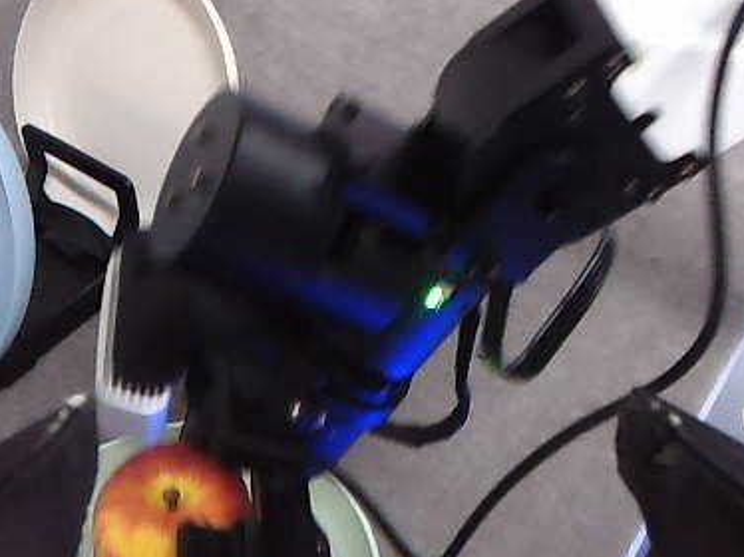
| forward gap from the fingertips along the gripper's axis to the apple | 161 millimetres |
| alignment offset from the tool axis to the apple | left by 68 millimetres and down by 120 millimetres |
